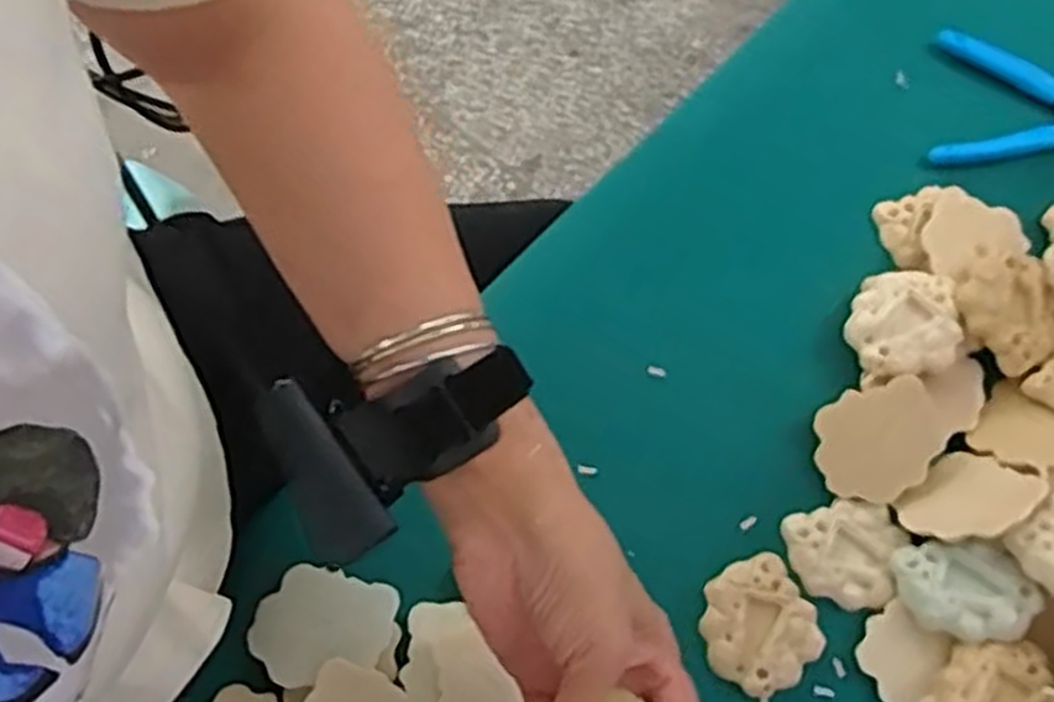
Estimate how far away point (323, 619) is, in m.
0.440
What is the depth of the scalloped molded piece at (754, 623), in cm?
46.4
